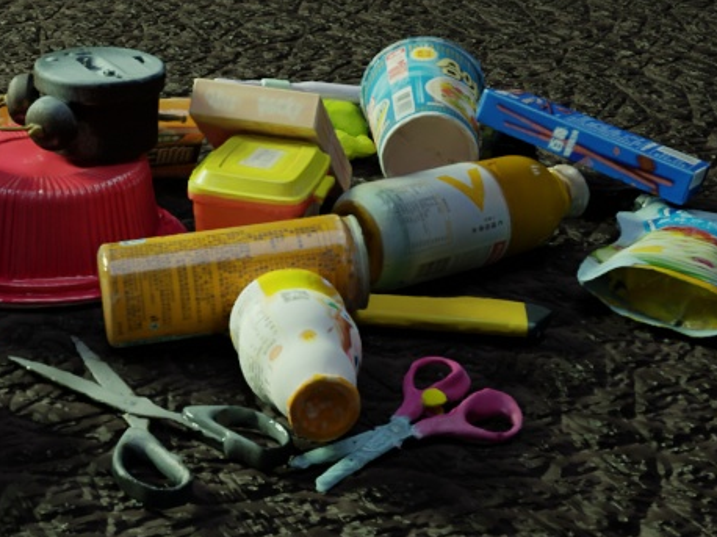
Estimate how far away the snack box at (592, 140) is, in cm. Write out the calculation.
Edges: (479, 99), (698, 186)
Physical size across the view ≈ 16.8 cm
Size in pixels = √((698 - 479)² + (186 - 99)²) = 236 px
Focal length ≈ 1440 px
Distance from the camera = focal length × physical size / size in pixels = 1440 × 16.8 / 236 = 102.5 cm
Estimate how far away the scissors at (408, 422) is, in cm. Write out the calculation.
Edges: (289, 464), (515, 399)
Physical size across the view ≈ 11.6 cm
Size in pixels = √((515 - 289)² + (464 - 399)²) = 235 px
Distance from the camera = focal length × physical size / size in pixels = 1440 × 11.6 / 235 = 71.1 cm
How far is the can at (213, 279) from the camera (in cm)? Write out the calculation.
Edges: (101, 296), (367, 262)
Physical size across the view ≈ 14.9 cm
Size in pixels = √((367 - 101)² + (296 - 262)²) = 268 px
Distance from the camera = focal length × physical size / size in pixels = 1440 × 14.9 / 268 = 80.1 cm
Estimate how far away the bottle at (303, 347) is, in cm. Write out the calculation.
Edges: (303, 269), (303, 446)
Physical size across the view ≈ 9.0 cm
Size in pixels = 446 - 269 = 177 px
Distance from the camera = focal length × physical size / size in pixels = 1440 × 9.0 / 177 = 73.2 cm
